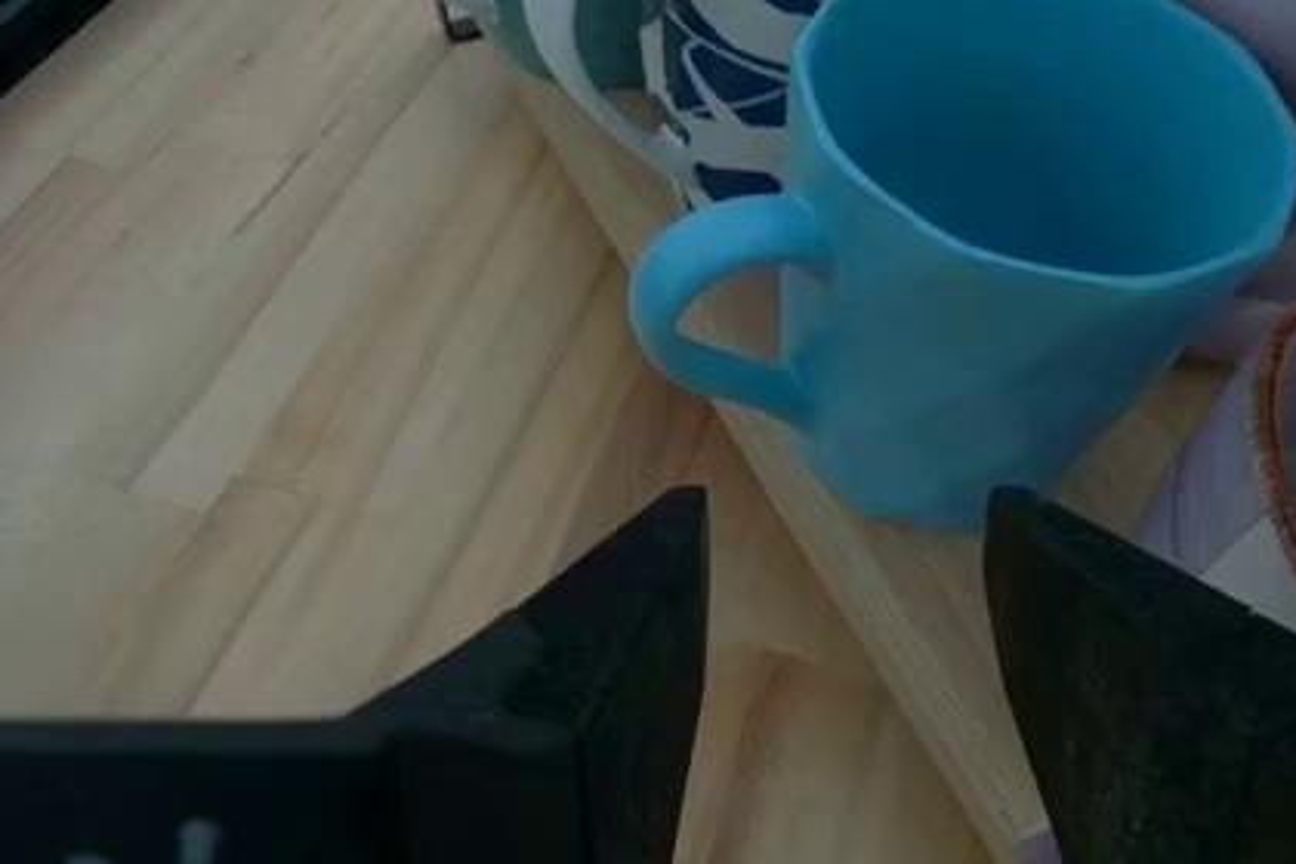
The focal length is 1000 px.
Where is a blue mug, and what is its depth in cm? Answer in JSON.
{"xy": [1029, 214], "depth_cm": 22.2}
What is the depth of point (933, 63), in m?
0.203
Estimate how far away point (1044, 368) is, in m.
0.163
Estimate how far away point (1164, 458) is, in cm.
23.7
